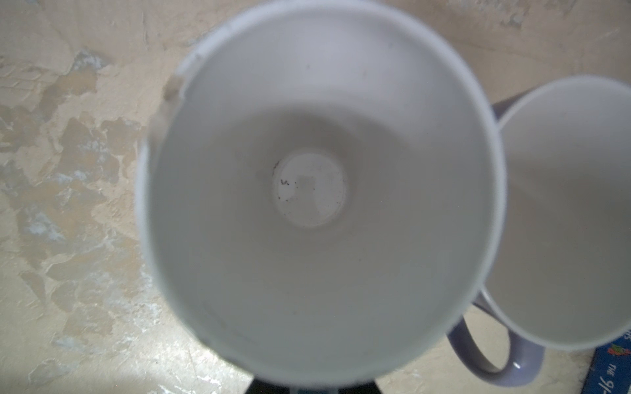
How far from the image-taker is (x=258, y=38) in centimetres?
4.8

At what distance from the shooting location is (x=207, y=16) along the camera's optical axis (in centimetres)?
14.4

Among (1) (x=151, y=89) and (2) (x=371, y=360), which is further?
(1) (x=151, y=89)

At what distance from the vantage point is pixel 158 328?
149 mm

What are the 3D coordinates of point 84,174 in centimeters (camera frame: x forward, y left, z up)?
(14.1, 14.5, 1.2)

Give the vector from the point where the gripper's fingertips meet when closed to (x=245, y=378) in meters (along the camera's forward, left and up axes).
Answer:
(0.061, 0.045, -0.071)

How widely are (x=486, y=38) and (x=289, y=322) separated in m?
0.218

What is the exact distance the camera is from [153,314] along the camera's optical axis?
148mm

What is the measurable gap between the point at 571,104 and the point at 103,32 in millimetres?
241

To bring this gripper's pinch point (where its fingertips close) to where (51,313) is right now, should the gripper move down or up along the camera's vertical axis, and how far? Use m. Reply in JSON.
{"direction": "down", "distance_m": 0.022}

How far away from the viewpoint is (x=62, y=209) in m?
0.141

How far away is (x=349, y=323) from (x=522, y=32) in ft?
0.753

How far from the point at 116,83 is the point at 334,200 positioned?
0.513 ft

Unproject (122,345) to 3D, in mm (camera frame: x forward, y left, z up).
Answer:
(147, 126, -95)

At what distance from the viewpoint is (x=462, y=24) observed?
160mm

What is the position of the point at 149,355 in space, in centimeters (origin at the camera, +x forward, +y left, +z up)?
(14.9, 10.9, -10.2)

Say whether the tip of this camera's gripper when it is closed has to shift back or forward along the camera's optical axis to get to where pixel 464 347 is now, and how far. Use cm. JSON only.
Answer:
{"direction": "forward", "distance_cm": 2.5}

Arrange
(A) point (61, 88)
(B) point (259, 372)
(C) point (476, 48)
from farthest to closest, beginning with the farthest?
(C) point (476, 48) → (A) point (61, 88) → (B) point (259, 372)

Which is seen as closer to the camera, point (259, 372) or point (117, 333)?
point (259, 372)

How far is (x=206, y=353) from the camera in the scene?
6.00 inches

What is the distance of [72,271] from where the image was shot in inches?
5.63

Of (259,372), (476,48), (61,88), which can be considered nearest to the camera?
(259,372)

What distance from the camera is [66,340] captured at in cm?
14.4

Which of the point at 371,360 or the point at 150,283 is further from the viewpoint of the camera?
the point at 150,283

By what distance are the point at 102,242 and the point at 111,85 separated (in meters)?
0.095

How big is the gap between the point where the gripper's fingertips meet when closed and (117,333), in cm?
14.3
